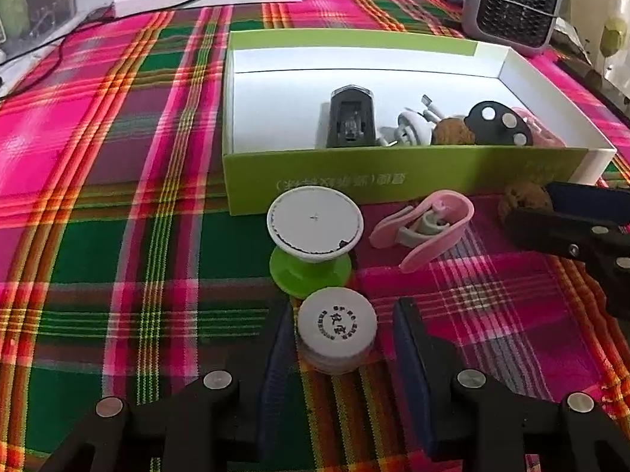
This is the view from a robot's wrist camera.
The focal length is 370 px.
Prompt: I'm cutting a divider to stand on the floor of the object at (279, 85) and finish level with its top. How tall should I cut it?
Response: 3 cm.

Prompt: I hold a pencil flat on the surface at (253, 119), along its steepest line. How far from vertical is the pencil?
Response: 88°.

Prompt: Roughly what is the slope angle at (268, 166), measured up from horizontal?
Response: 89°.

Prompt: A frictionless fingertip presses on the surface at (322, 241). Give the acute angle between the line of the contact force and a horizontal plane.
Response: 89°.

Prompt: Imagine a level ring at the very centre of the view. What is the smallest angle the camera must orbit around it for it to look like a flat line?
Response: 51°.

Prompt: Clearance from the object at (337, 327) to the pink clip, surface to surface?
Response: 3 cm.

